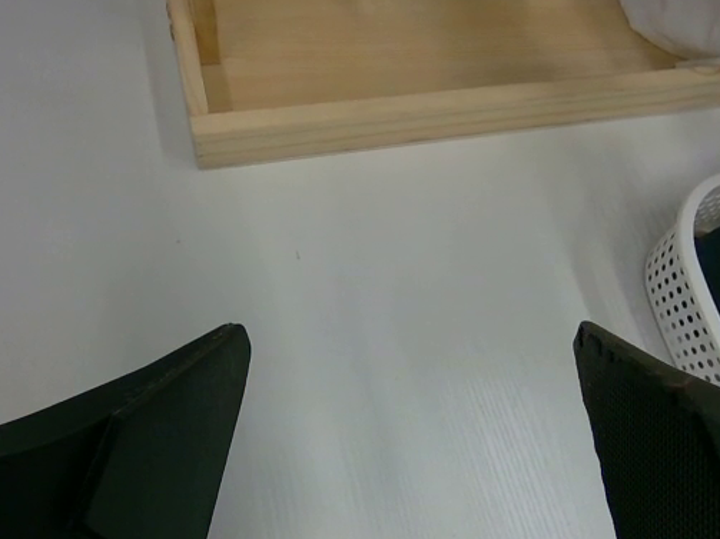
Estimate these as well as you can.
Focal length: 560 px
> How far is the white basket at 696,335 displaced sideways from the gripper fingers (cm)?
21.4 cm right
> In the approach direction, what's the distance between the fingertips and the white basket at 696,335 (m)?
0.145 m
